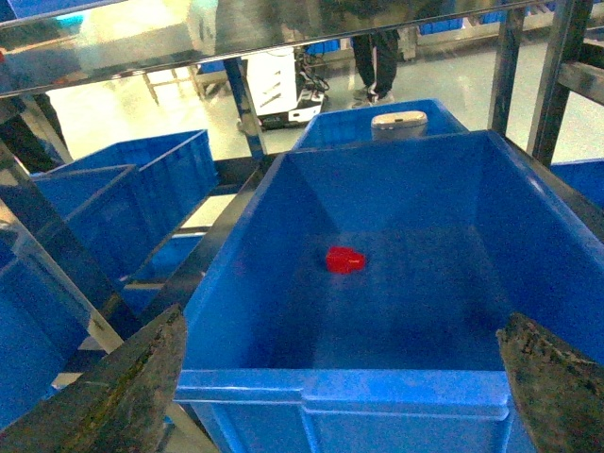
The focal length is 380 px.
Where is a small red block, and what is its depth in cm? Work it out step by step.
Position in the image: (345, 260)
Edges: (325, 260), (366, 260)
Size in pixels = 366 - 325 = 41 px
True size ≈ 6.8 cm
Distance from the camera = focal length * true size / size in pixels = 380 * 6.8 / 41 = 63.0 cm
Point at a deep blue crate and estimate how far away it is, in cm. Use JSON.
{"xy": [377, 387], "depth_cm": 22.8}
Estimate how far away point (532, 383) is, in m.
0.085
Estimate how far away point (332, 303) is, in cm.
57.0
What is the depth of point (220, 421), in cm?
28.3
